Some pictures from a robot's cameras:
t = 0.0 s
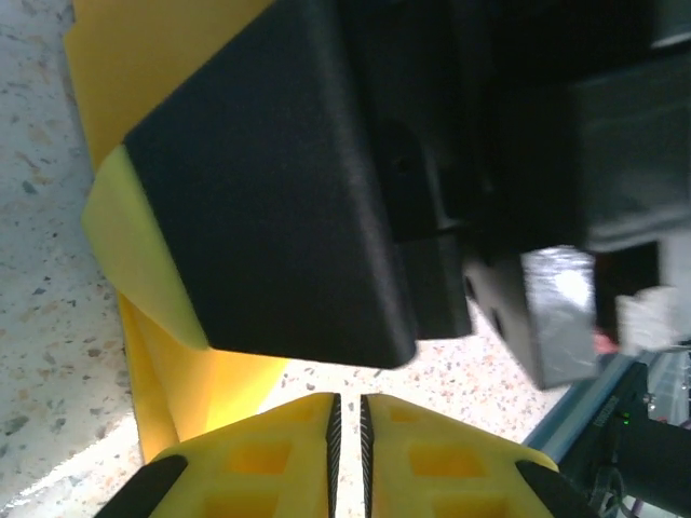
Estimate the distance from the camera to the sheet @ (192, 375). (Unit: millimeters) 112
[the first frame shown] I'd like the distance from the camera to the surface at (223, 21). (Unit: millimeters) 114
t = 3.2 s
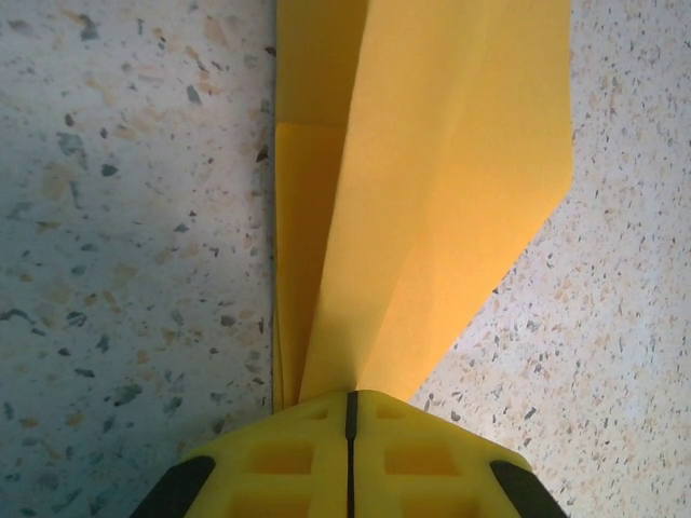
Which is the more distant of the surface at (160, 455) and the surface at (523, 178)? surface at (523, 178)
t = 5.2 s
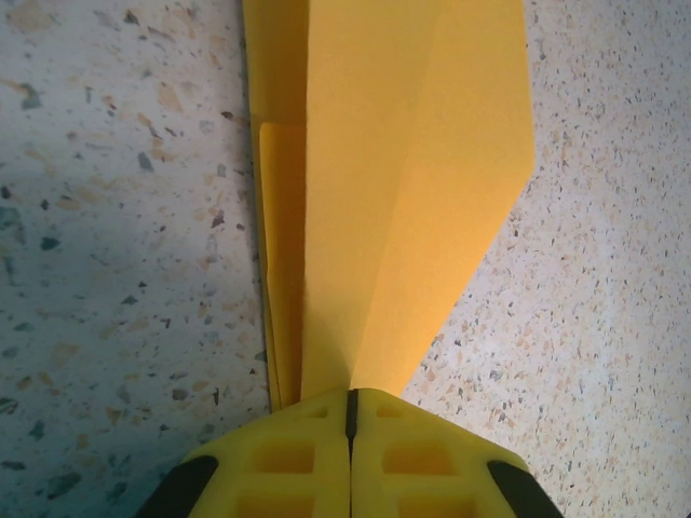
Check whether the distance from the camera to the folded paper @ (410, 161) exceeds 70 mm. Yes.
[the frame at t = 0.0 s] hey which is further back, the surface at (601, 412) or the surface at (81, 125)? surface at (601, 412)
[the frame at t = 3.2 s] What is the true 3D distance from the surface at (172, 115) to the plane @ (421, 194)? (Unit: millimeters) 57
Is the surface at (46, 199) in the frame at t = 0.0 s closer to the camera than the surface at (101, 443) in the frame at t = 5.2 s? No.
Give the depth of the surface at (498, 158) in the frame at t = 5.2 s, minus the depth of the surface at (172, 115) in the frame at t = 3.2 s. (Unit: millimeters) 51
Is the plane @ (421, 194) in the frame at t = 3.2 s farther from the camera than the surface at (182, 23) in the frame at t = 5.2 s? Yes.
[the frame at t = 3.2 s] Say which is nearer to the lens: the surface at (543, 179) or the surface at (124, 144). surface at (124, 144)
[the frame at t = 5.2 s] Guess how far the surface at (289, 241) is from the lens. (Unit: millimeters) 83
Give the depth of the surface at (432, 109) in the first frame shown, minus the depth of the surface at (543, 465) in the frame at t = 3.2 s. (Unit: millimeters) -77
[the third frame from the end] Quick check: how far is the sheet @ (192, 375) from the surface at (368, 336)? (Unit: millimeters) 66
